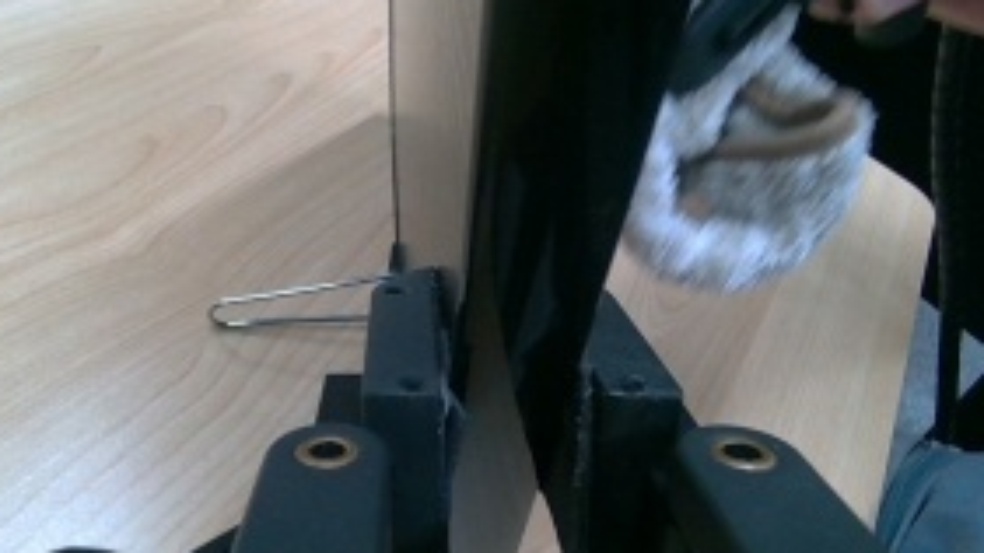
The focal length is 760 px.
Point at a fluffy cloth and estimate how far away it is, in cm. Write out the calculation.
Pixel: (758, 152)
Endpoints: (637, 257), (841, 92)
Apparent size = √((841 − 637)² + (257 − 92)²) = 262 px
Actual size ≈ 7.1 cm
Depth = focal length × actual size ÷ apparent size = 760 × 7.1 ÷ 262 = 20.6 cm
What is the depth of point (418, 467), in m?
0.080
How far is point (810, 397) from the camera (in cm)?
37.3
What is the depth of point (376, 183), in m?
0.362
